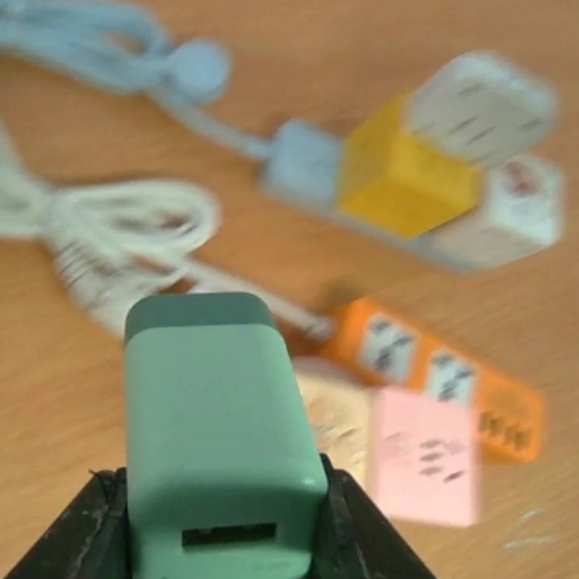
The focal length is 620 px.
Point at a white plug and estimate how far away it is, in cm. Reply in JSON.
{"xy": [515, 224], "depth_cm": 36.2}
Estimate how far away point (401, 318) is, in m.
0.419
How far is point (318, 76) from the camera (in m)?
0.449
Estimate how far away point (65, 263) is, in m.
0.316
